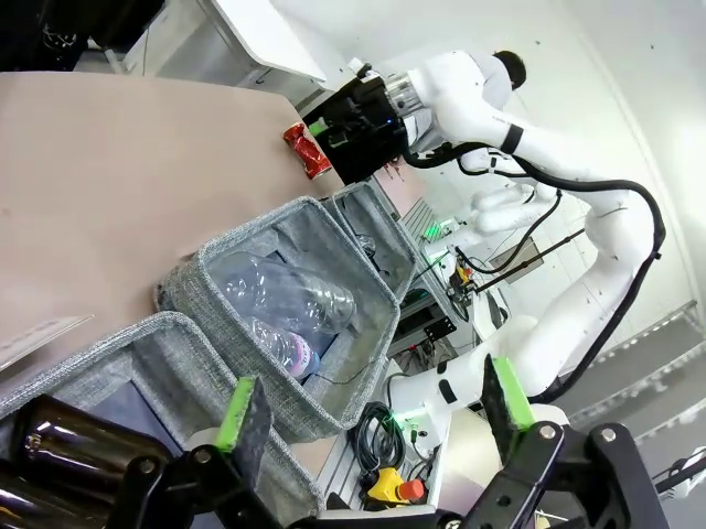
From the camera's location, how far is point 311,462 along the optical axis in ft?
1.45

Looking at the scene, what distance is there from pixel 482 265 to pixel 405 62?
1660mm

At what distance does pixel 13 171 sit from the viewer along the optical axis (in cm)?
27.2

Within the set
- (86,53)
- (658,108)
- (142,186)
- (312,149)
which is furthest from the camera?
(658,108)

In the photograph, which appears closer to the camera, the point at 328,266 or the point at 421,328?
the point at 328,266

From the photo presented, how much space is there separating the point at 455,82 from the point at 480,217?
125.5 centimetres

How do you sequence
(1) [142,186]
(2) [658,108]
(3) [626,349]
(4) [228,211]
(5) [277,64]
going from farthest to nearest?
1. (3) [626,349]
2. (2) [658,108]
3. (5) [277,64]
4. (4) [228,211]
5. (1) [142,186]

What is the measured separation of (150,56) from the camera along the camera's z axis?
63.03 inches

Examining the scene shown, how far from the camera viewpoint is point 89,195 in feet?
1.15

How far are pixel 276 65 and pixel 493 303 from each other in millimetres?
1978

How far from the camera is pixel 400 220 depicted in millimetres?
1883

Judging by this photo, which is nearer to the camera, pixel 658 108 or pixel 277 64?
pixel 277 64

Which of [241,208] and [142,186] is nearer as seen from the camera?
[142,186]

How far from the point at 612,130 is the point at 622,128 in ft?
0.29

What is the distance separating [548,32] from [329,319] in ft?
9.62

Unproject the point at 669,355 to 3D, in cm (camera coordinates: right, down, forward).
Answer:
(294.9, 79.5, 286.2)

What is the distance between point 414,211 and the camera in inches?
87.27

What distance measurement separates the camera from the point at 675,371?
2.65m

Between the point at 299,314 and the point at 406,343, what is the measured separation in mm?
1548

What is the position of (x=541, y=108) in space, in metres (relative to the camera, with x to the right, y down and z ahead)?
(1.428, -1.237, 2.657)

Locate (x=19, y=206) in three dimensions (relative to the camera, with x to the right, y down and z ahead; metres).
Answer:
(-0.303, -0.058, 0.268)

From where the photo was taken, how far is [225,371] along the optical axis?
0.30 meters

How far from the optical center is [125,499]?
0.07 m
